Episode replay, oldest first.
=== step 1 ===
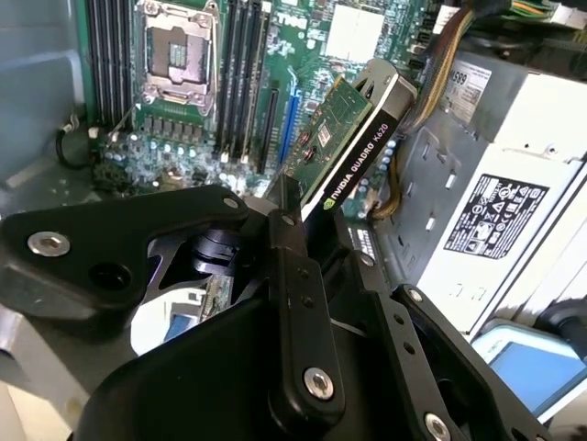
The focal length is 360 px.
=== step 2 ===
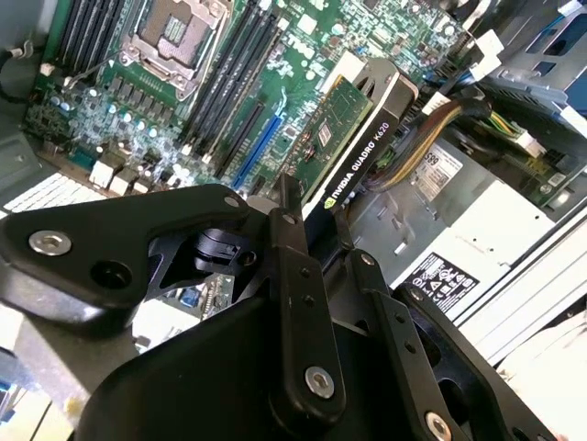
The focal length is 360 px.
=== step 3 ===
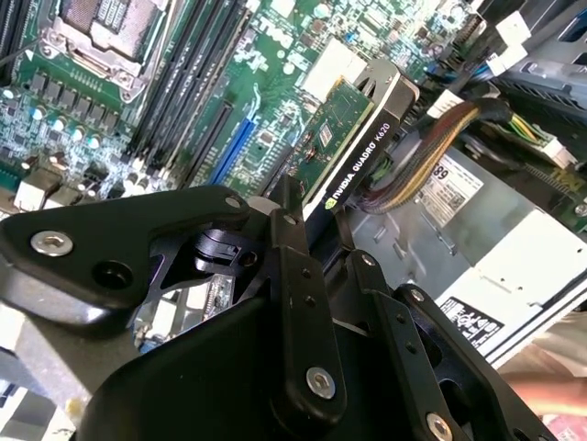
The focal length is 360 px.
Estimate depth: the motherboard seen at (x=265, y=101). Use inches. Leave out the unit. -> 11.2
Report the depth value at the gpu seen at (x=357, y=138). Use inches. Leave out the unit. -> 4.9
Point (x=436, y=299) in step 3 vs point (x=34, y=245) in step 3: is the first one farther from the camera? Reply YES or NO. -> YES.
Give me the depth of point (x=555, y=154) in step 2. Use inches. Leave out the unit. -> 10.5
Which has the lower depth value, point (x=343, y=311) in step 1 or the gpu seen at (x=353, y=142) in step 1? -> point (x=343, y=311) in step 1
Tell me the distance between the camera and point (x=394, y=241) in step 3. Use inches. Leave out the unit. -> 10.5
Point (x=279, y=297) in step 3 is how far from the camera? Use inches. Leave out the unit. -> 3.2
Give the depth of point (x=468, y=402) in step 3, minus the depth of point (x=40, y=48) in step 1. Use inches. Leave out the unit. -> -7.9
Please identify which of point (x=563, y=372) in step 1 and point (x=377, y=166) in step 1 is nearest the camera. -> point (x=377, y=166) in step 1
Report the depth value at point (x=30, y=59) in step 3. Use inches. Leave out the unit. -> 10.0
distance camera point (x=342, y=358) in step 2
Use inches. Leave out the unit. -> 3.2
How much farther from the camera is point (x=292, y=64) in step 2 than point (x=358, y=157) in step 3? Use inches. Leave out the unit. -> 8.1
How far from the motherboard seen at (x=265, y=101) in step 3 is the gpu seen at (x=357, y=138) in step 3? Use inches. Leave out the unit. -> 7.0
